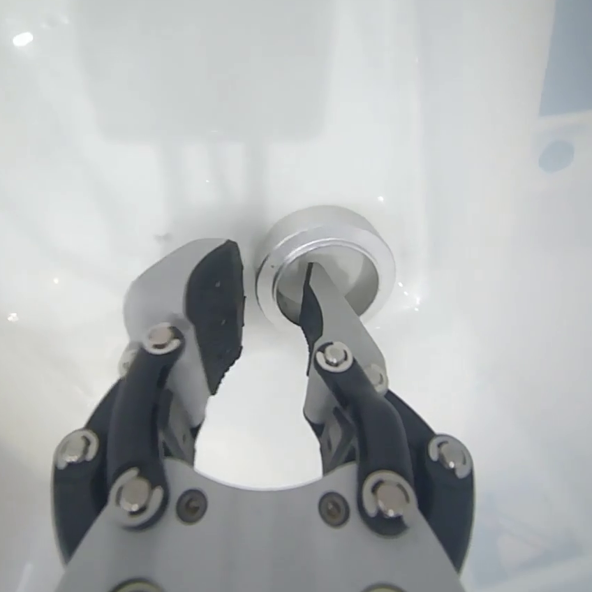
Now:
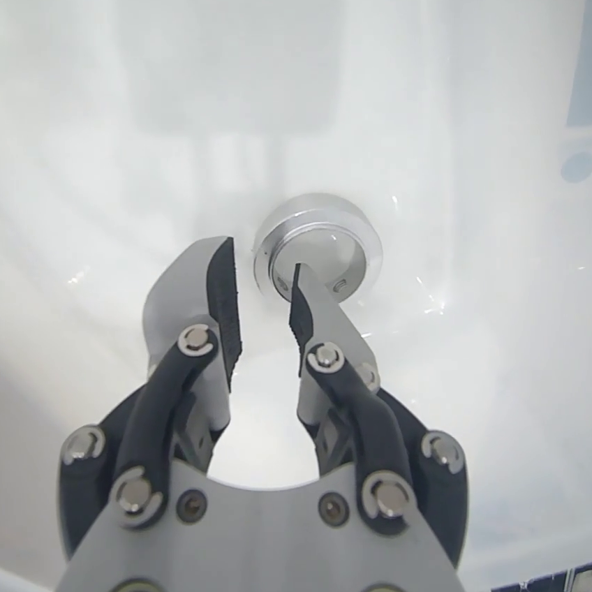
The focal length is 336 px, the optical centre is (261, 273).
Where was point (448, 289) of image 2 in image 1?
[413, 292]
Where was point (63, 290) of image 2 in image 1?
out of view
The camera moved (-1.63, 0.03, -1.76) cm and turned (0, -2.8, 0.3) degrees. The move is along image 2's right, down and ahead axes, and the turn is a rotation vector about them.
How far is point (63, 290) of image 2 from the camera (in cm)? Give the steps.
In image 1: out of view, so can't triangulate
Depth ≈ 15.0 cm
